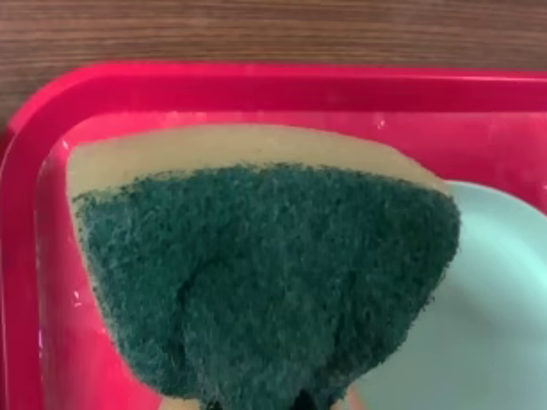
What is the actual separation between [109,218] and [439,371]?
0.20 meters

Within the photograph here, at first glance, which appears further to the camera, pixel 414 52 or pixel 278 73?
pixel 414 52

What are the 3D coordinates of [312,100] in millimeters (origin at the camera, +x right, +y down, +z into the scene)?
(16, -43, 240)

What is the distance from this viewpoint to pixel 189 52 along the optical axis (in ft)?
0.77

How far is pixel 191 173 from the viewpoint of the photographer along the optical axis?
0.09 metres

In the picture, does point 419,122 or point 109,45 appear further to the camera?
point 419,122

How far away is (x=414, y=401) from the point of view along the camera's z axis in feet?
0.80

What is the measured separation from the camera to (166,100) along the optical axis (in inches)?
8.78

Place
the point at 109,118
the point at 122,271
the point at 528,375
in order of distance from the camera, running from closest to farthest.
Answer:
the point at 122,271
the point at 109,118
the point at 528,375

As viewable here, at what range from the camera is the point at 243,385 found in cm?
8.4

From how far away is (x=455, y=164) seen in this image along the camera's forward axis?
0.863 feet

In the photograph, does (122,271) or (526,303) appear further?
(526,303)

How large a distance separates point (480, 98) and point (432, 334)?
0.11m

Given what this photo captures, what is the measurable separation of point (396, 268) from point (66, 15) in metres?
0.18

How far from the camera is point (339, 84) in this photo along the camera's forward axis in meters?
0.24

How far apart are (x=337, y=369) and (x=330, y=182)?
0.03 metres

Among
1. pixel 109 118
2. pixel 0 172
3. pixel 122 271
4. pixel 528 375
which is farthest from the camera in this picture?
pixel 528 375

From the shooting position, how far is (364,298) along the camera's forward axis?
0.09 meters

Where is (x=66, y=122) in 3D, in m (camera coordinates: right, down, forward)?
(-0.076, -0.030, 0.212)

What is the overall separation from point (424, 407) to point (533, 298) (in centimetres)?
7.0

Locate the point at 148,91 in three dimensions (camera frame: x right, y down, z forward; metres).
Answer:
(-0.047, -0.042, 0.218)

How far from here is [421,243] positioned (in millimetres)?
93

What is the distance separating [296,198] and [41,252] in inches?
5.91
